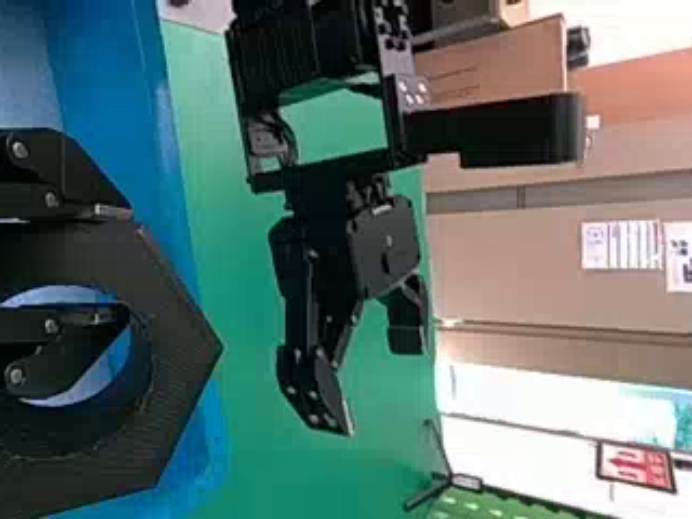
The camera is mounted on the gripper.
1. Could you tell me how far apart the spot at pixel column 353, row 171 and the spot at pixel column 565, row 107 really are, in inches? Number only.
3.9
2. Camera distance of the spot at pixel column 245, row 284, in inches? Number only.
20.5
3. I'd like to know the distance between the spot at pixel column 245, row 284 and the spot at pixel column 394, row 50. Give it in inches. Number only.
13.5
4. How far would I have to move to get from the spot at pixel column 312, row 329 to the spot at pixel column 511, row 182 in a straight line, in inches? Number only.
92.2
